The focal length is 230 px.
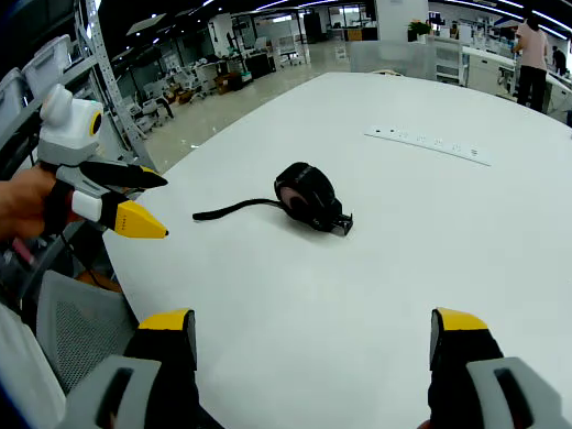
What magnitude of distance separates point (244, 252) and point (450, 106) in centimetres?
71.6

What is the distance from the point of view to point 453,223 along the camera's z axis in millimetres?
273

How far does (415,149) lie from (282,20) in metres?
6.64

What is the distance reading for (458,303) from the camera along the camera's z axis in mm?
201

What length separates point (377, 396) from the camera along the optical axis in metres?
0.16

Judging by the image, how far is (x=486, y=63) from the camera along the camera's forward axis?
1.58 m

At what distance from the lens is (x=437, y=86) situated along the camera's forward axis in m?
0.68

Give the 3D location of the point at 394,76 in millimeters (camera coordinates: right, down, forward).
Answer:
(465, -615, 819)

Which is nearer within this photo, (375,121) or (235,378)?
(235,378)

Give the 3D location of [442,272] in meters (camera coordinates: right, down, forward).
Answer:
(0.190, 0.075, 0.234)

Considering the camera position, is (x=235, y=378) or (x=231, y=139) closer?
(x=235, y=378)

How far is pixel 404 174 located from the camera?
370 millimetres

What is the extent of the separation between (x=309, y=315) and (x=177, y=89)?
5856mm

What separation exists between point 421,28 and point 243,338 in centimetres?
420.6

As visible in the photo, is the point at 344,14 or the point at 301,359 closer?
the point at 301,359

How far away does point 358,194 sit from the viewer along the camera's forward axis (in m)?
0.36

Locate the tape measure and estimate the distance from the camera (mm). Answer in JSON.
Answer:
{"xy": [308, 197], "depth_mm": 292}

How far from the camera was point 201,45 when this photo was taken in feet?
15.52
